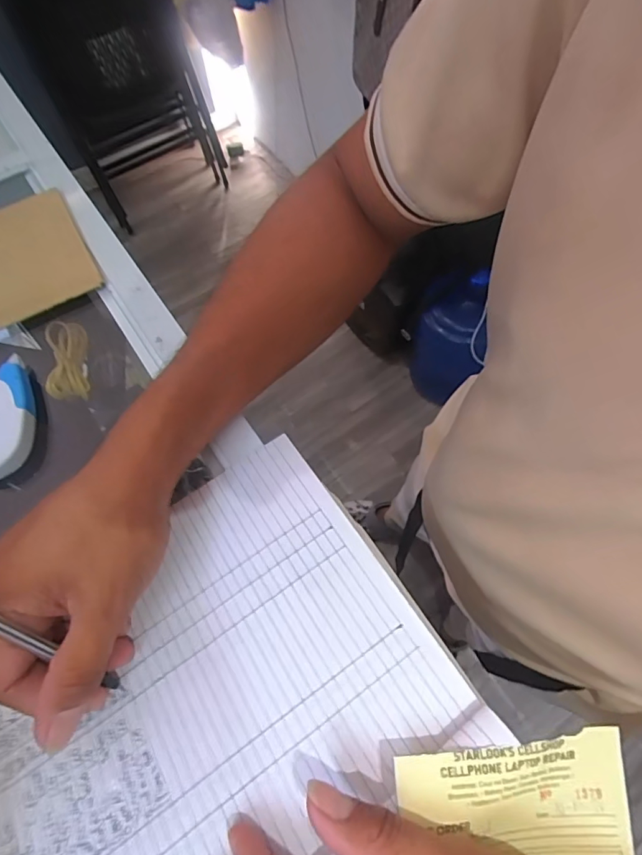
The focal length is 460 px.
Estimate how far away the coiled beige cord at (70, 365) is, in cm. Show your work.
Edges: (67, 322), (67, 399)
Real size ≈ 9.6 cm
Size in the image = 399 - 322 = 77 px
Depth = focal length × real size / size in the image = 460 × 9.6 / 77 = 57.4 cm
